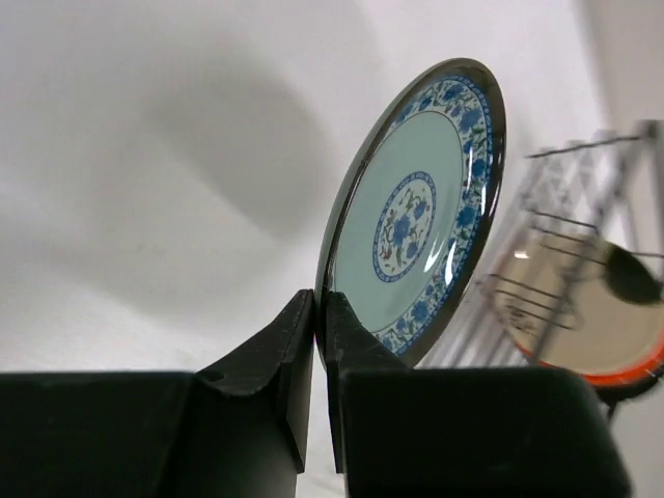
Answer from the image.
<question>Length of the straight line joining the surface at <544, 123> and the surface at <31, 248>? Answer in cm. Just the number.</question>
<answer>50.3</answer>
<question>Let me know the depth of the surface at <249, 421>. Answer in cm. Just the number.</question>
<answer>4.8</answer>
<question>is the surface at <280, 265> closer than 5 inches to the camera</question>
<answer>Nope</answer>
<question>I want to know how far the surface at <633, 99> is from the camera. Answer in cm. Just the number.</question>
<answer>52.9</answer>
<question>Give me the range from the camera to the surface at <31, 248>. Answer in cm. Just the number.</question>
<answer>18.2</answer>
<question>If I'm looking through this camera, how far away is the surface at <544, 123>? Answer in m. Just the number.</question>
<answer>0.472</answer>
